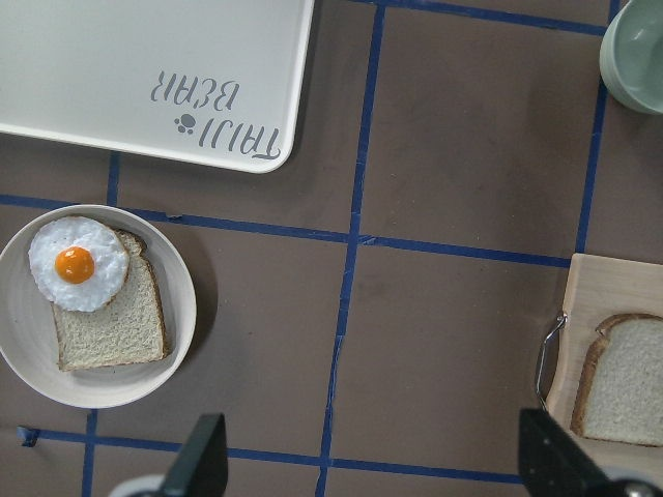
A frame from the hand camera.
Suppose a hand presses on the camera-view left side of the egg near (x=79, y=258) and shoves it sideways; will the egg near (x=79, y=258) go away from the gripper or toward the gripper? toward the gripper
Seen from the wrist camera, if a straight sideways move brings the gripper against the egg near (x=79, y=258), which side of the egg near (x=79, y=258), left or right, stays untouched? left
